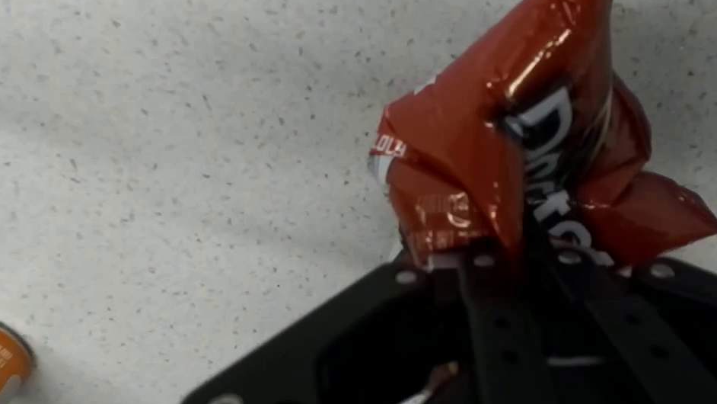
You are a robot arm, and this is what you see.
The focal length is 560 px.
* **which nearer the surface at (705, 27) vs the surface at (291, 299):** the surface at (705, 27)
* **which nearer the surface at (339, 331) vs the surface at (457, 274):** the surface at (339, 331)
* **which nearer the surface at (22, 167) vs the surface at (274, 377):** the surface at (274, 377)
